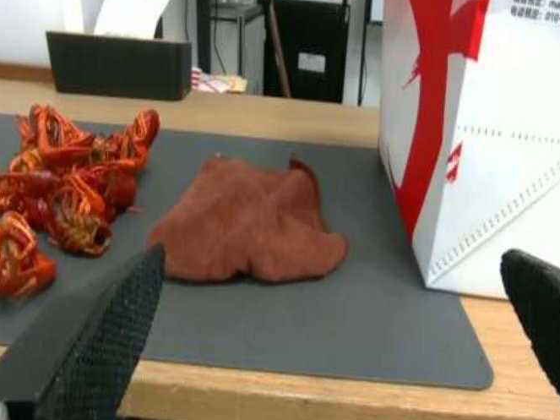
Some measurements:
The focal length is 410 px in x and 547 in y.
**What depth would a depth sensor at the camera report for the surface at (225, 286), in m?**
0.309m

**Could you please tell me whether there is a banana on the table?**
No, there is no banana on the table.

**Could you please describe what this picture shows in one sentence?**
A gripper's dark fingers frame a wooden table with a grey mat, on which there are red crayfish, a reddish-brown cloth and a white and red container.

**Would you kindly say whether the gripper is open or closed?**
The gripper is open.

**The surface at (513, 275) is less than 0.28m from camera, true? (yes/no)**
Yes

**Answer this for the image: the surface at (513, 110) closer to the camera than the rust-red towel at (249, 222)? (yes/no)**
Yes

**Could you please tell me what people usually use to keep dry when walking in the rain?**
An umbrella or a raincoat.

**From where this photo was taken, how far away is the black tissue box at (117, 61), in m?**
0.760m

